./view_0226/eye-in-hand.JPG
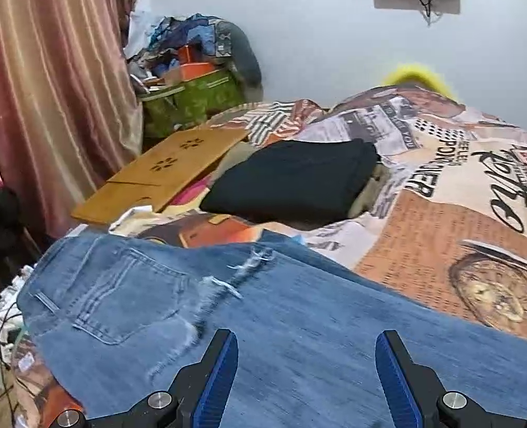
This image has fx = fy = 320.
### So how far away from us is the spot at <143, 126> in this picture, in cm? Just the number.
182.9

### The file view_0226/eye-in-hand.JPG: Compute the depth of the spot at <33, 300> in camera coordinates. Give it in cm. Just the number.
34.1

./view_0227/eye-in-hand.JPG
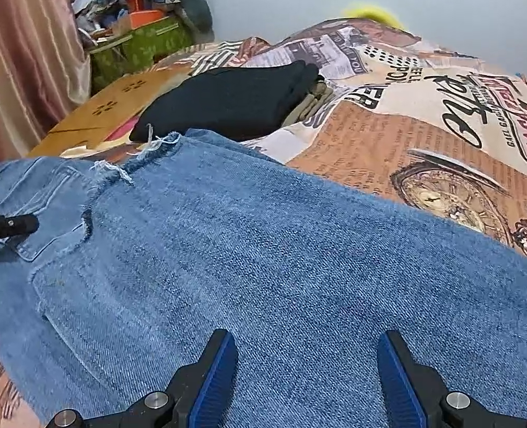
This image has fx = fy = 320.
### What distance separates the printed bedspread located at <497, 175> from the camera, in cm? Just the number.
29.7

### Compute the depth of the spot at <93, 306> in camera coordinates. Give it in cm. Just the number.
13.6

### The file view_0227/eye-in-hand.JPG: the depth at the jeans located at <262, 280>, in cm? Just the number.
13.2

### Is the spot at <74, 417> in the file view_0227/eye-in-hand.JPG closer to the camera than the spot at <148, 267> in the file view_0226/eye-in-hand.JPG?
Yes.

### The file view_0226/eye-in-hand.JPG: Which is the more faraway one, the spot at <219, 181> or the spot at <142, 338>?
spot at <219, 181>

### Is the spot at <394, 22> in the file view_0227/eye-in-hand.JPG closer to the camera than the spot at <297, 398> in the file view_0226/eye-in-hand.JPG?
No.

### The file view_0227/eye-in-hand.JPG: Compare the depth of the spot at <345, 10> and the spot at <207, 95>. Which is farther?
spot at <345, 10>

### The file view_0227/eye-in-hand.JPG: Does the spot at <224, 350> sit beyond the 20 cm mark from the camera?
No.

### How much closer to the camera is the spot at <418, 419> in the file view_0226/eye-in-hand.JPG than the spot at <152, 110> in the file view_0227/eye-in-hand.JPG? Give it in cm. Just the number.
41.8

